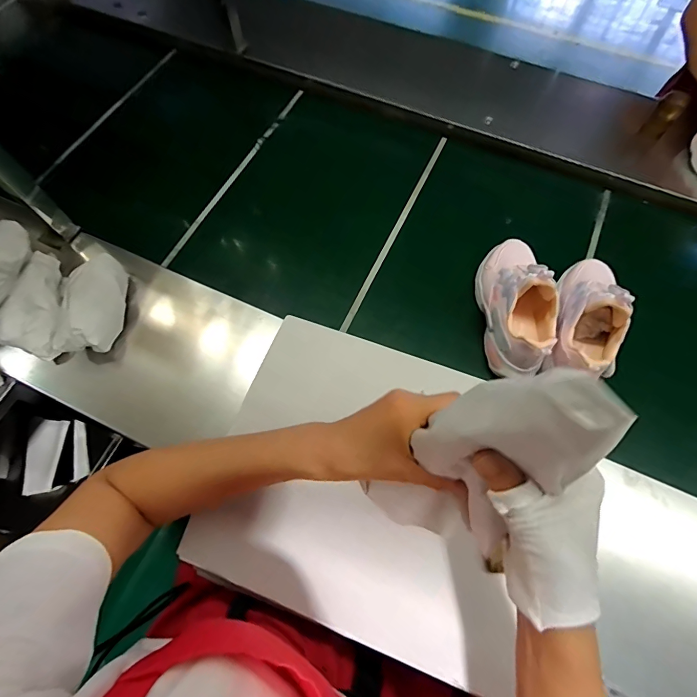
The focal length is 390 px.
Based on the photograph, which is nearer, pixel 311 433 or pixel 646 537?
pixel 311 433

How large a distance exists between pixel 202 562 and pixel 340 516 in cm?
14.8

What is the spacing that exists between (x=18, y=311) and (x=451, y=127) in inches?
30.75

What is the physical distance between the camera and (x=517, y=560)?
0.801 ft

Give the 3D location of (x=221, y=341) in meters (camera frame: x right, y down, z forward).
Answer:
(-0.423, -0.023, 1.313)

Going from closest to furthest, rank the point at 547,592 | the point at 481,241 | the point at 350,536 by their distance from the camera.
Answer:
the point at 547,592
the point at 350,536
the point at 481,241

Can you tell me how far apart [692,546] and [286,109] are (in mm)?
948

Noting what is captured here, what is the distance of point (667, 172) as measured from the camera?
74.1cm

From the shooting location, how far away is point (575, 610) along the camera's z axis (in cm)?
23.0

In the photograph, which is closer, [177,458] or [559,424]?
[559,424]

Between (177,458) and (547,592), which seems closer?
(547,592)

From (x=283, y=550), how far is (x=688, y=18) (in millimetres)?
1111

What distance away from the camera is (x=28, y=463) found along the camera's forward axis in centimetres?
84.0

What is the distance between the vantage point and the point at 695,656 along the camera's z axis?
43.0 cm

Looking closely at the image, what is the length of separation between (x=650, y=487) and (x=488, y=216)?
1.543 ft

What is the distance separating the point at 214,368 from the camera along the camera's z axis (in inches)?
52.08

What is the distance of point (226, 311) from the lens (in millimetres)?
1295

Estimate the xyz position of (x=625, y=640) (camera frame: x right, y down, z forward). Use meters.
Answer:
(0.318, 0.336, 0.452)

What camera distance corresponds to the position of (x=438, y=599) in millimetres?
385

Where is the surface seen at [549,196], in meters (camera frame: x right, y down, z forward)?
(0.361, -0.272, 0.705)

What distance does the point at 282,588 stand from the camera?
0.399 metres

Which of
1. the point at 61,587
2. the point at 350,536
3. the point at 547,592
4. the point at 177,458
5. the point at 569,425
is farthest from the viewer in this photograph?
the point at 350,536
